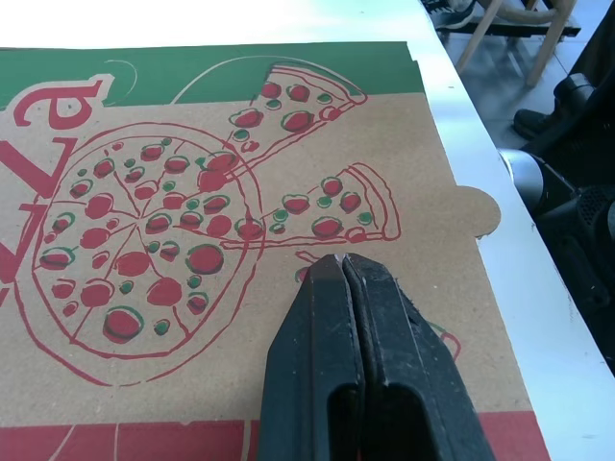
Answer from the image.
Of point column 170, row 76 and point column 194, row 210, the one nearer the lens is point column 194, row 210.
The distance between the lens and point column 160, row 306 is 3.9 in.
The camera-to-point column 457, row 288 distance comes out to 4.0 in.
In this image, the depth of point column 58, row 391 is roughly 3.4 in.
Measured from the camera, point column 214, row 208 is 4.7 in away.
